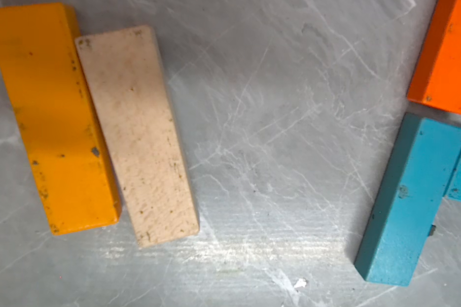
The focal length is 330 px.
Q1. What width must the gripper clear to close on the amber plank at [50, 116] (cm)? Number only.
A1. 3.0

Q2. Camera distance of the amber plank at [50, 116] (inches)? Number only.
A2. 5.2

